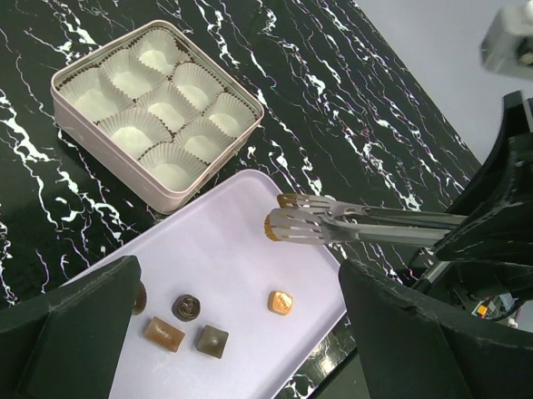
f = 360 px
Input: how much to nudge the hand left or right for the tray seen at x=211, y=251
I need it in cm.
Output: left by 3.7
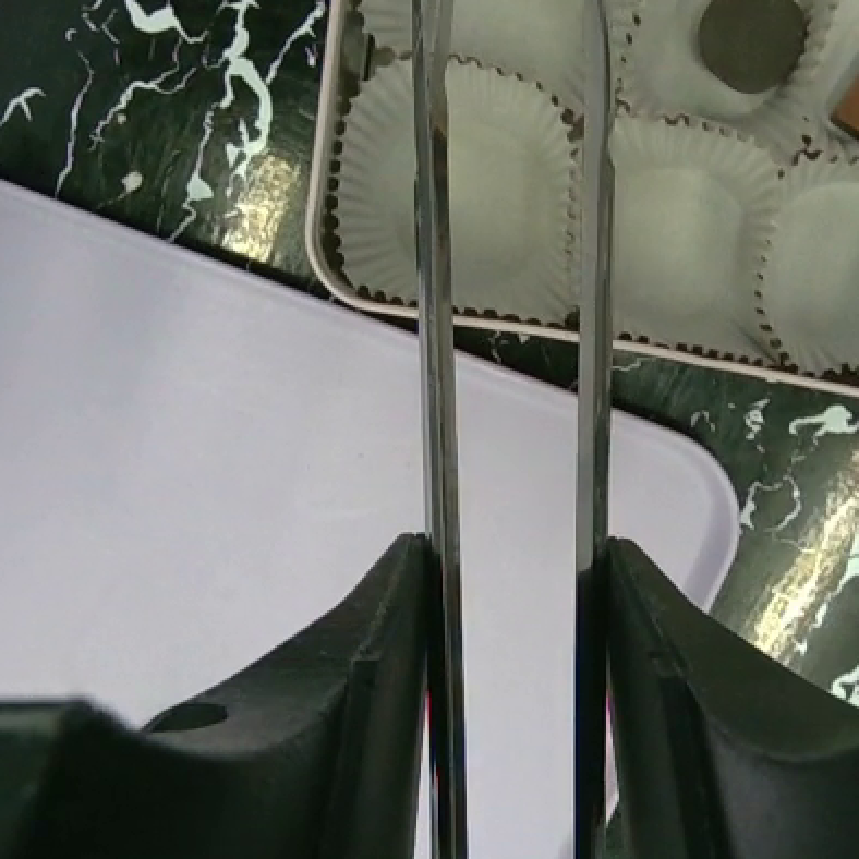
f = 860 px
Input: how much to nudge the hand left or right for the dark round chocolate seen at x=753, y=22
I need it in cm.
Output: right by 6.4
